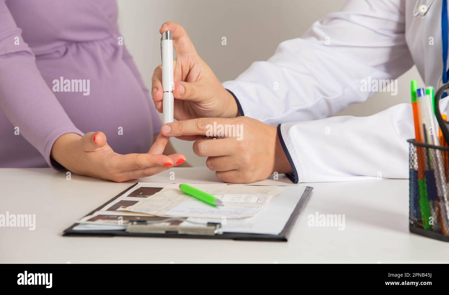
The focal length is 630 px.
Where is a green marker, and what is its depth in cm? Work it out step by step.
Pixel: (200, 195)
Edge pixels: (179, 185), (222, 205)
Size in the image = sqrt((222 - 179)^2 + (205 - 185)^2) = 47 px
True size ≈ 5.4 cm
Depth = focal length * true size / size in the image = 630 * 5.4 / 47 = 72.4 cm
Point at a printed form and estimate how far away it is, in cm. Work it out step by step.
Pixel: (197, 208)
Edge pixels: (125, 208), (283, 189)
Size in the image = sqrt((283 - 125)^2 + (208 - 189)^2) = 159 px
True size ≈ 17.5 cm
Depth = focal length * true size / size in the image = 630 * 17.5 / 159 = 69.3 cm
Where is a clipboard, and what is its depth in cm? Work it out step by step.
Pixel: (190, 230)
Edge pixels: (64, 231), (294, 222)
Size in the image = sqrt((294 - 64)^2 + (231 - 222)^2) = 230 px
True size ≈ 22.4 cm
Depth = focal length * true size / size in the image = 630 * 22.4 / 230 = 61.4 cm
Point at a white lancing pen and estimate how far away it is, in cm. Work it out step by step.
Pixel: (167, 75)
Edge pixels: (167, 30), (168, 122)
Size in the image = sqrt((168 - 167)^2 + (122 - 30)^2) = 92 px
True size ≈ 12.6 cm
Depth = focal length * true size / size in the image = 630 * 12.6 / 92 = 86.3 cm
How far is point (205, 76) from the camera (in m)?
0.965
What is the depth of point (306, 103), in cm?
108.1
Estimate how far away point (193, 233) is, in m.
0.609
